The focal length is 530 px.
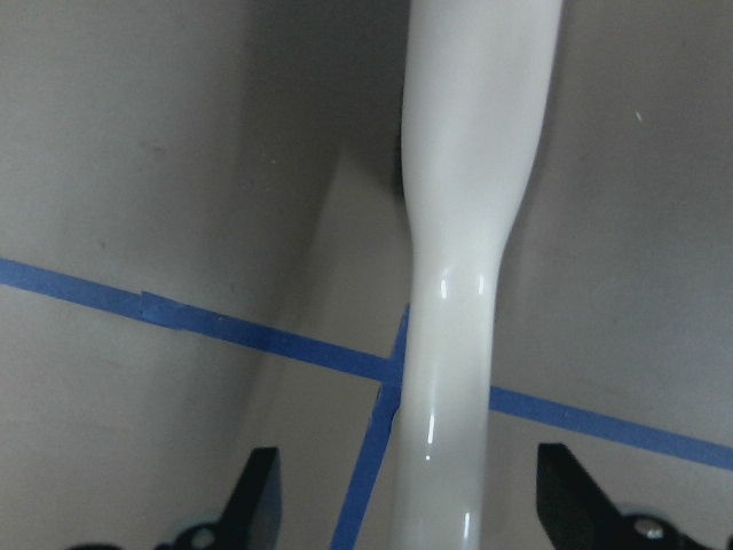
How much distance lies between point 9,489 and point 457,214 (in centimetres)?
21.1

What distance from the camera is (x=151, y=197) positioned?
192 mm

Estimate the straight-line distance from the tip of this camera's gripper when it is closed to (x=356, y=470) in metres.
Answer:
0.064

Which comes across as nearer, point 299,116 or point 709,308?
point 299,116

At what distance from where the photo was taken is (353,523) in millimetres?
223

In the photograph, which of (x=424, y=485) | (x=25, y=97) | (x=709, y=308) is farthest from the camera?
(x=709, y=308)

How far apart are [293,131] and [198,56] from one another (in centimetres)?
4.0

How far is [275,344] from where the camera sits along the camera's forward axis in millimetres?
205

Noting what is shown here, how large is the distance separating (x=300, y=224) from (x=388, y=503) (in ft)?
0.400

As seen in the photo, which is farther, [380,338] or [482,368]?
[380,338]

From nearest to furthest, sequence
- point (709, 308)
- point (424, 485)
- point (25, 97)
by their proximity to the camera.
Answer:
point (424, 485) < point (25, 97) < point (709, 308)

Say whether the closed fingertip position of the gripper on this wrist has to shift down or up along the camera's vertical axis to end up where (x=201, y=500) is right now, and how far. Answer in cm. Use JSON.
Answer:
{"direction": "down", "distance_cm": 3.4}

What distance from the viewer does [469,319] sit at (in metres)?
0.141

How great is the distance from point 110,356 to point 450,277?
0.140 metres

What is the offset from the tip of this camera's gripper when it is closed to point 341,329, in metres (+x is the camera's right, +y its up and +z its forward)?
(-0.022, 0.037, 0.045)

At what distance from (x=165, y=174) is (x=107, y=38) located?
0.049 m

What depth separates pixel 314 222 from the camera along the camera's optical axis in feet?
0.644

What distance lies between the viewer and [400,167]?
19.3 cm

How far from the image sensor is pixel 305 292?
7.93 inches

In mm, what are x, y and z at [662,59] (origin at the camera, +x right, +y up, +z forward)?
(105, 78, 189)

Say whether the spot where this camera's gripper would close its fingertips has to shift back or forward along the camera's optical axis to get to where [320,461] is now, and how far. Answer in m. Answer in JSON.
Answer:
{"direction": "forward", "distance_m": 0.056}

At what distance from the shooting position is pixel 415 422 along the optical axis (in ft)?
0.459

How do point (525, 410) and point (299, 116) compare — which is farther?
point (525, 410)

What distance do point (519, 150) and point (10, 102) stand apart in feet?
0.565

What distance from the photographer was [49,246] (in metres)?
0.194

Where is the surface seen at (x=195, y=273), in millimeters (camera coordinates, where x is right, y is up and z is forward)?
(-64, 1, 198)

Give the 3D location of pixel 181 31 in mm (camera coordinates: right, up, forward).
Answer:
(-64, 84, 181)
